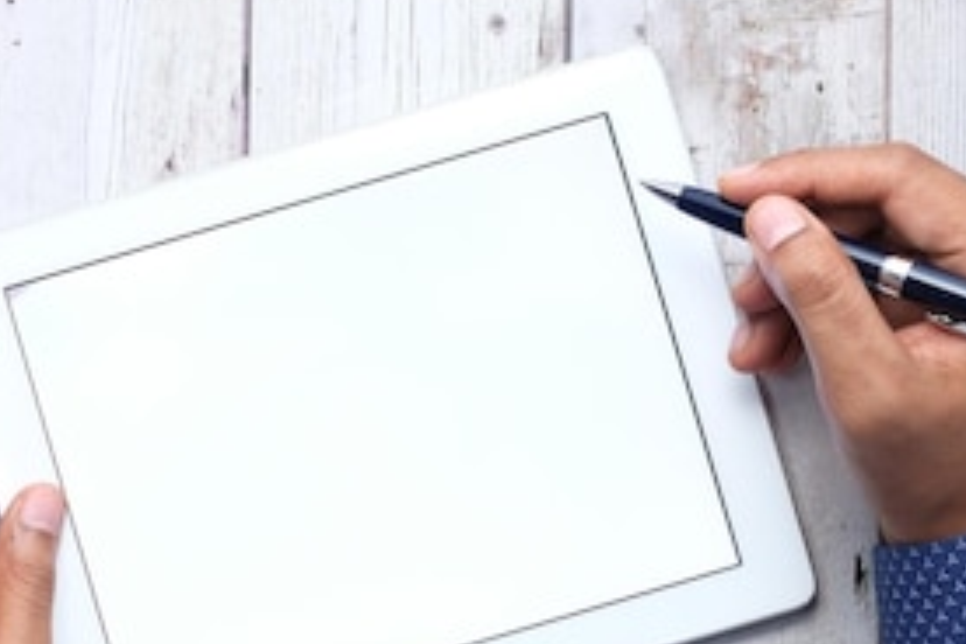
The black pen on table at (x=925, y=288) and the digital tablet at (x=372, y=428) are 6.7 inches apart.
The depth of the black pen on table at (x=925, y=288) is 26.2 inches.
The estimated depth of the digital tablet from the camera is 28.4 inches.
